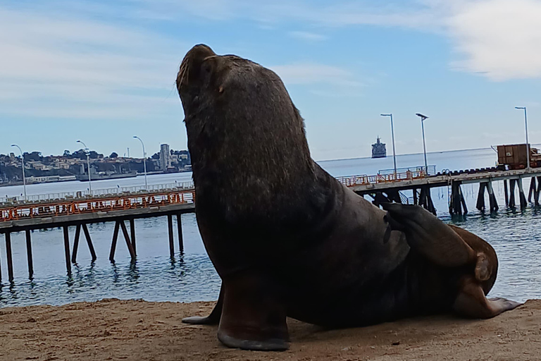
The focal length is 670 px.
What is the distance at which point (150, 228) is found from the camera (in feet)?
196

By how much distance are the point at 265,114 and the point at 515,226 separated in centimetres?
3332

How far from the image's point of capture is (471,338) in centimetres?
507

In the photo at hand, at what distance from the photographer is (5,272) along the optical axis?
3228 centimetres

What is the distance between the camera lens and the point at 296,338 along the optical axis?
581 centimetres

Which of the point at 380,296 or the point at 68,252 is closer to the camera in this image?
the point at 380,296

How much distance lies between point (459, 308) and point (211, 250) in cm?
224

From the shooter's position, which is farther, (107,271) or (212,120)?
(107,271)

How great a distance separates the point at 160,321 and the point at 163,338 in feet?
3.82

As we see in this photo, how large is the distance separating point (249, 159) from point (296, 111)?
726 mm

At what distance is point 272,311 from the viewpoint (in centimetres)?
543

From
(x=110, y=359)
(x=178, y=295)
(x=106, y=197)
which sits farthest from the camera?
(x=106, y=197)

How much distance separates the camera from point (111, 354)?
5.50m

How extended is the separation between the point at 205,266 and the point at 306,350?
23.7 metres

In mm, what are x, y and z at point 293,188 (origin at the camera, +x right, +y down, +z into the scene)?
(182, 64, 5367)

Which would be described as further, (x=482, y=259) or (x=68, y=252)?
(x=68, y=252)

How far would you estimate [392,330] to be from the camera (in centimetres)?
569

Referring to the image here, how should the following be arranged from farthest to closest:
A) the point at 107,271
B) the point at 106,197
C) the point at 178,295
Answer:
1. the point at 106,197
2. the point at 107,271
3. the point at 178,295

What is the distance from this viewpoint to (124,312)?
819 centimetres

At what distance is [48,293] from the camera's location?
24.3 metres

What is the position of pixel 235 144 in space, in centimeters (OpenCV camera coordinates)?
(-27, -28, 529)

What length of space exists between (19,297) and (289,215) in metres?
20.6

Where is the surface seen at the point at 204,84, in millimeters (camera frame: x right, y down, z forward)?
(-551, -805, 5648)
